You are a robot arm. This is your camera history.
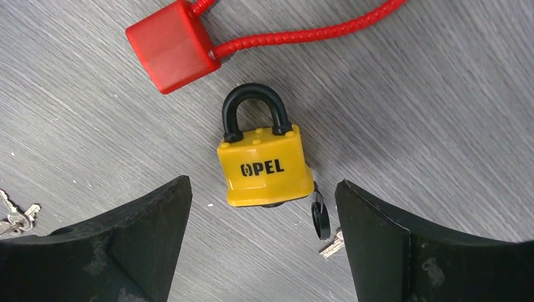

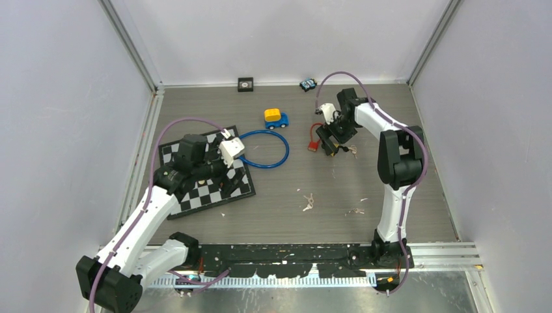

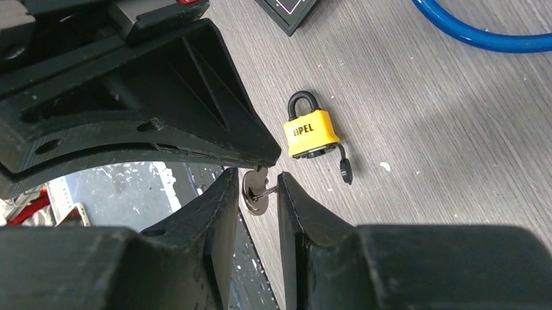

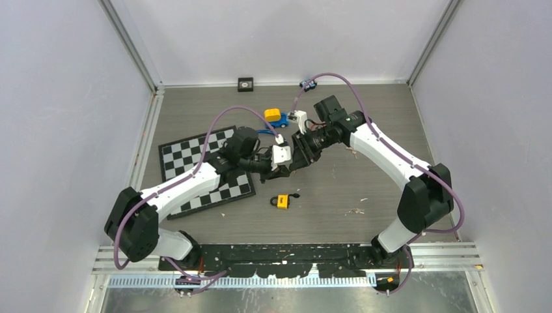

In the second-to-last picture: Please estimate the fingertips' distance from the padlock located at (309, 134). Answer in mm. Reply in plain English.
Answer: From the end effector fingertips to the padlock located at (309, 134) it is 155 millimetres.
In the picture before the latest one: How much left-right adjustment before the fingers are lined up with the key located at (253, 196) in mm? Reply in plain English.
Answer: Compared with the fingertips, the key located at (253, 196) sits off to the side by 2 millimetres left.
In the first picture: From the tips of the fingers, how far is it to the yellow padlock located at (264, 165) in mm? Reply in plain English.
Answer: The distance separating the yellow padlock located at (264, 165) from the fingertips is 14 millimetres.
